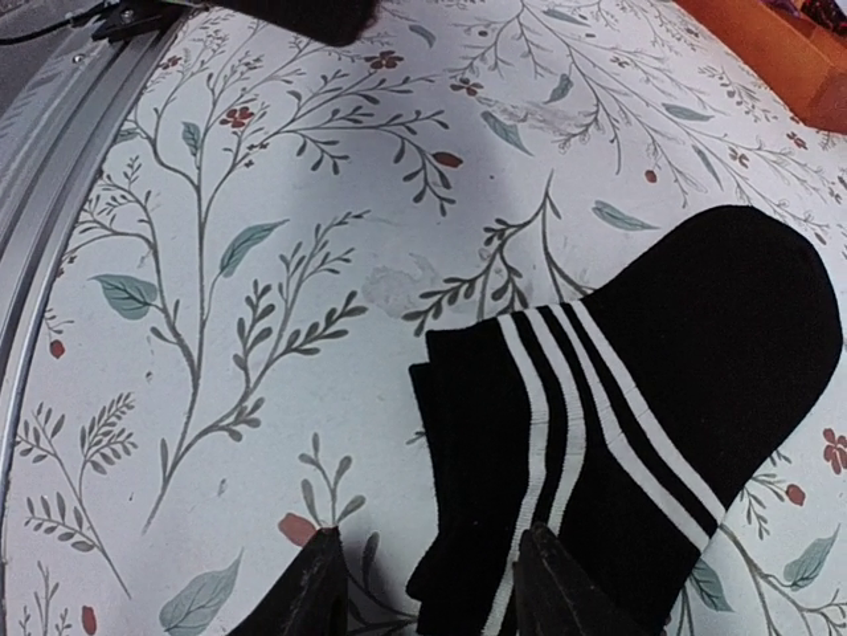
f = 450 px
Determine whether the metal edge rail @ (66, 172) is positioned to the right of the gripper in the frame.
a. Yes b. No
b. No
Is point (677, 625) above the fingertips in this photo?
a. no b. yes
a. no
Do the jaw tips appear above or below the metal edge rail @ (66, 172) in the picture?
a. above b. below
b. below
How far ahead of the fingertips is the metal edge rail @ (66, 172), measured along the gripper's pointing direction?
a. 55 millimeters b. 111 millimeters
b. 111 millimeters
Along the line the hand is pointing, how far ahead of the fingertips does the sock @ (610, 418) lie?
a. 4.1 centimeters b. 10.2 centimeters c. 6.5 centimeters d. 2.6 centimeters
d. 2.6 centimeters
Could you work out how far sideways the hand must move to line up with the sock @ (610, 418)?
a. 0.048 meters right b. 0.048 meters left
a. 0.048 meters right
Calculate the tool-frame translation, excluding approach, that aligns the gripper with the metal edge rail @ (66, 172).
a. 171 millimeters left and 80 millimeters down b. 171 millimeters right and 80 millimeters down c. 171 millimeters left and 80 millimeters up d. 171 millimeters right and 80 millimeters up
c. 171 millimeters left and 80 millimeters up
